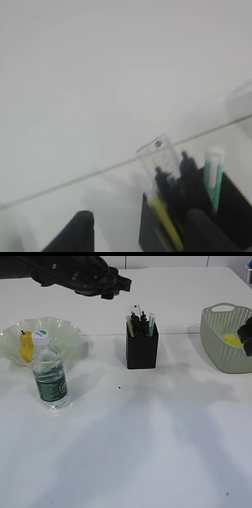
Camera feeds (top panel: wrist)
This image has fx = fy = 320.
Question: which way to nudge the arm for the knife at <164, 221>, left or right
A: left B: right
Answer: B

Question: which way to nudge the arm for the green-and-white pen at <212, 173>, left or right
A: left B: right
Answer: B

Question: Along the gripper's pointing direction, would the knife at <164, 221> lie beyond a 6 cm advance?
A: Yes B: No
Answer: A

